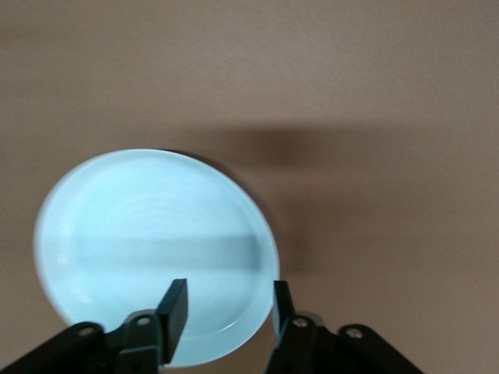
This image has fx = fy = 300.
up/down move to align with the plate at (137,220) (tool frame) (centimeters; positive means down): -2.5
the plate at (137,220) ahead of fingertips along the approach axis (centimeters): 8.0
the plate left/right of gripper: left
